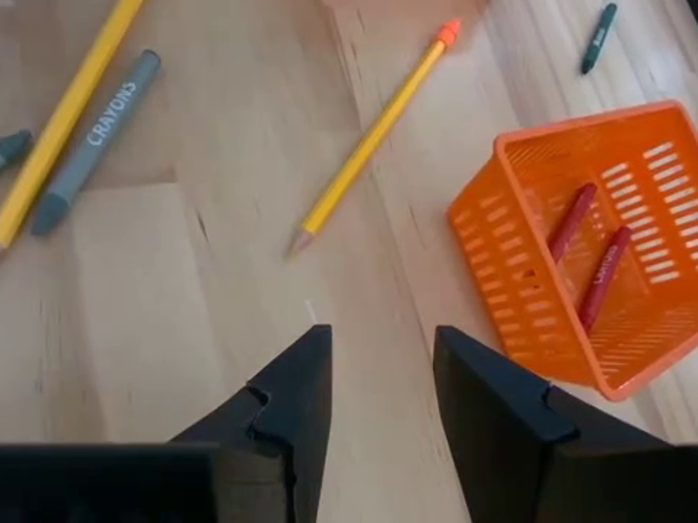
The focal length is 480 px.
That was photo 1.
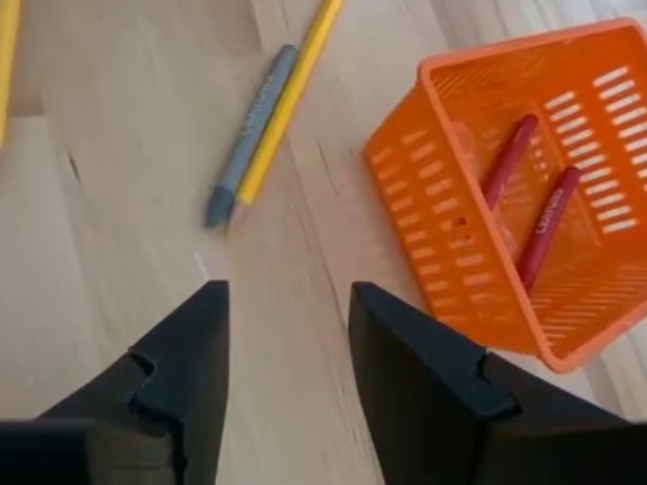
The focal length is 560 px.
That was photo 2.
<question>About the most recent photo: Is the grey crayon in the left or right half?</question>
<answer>Left</answer>
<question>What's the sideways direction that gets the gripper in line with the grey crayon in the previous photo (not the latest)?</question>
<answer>Left</answer>
